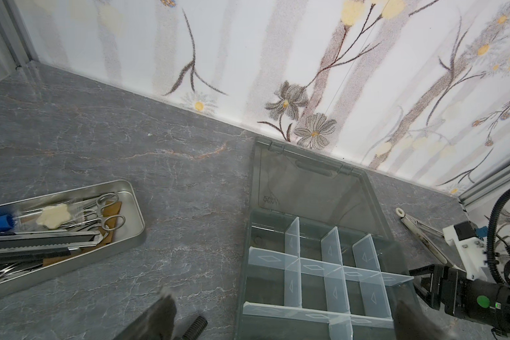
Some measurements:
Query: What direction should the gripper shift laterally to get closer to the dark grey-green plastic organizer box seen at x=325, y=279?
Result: right
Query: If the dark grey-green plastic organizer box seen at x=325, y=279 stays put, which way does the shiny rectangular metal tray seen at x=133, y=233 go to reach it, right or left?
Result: right
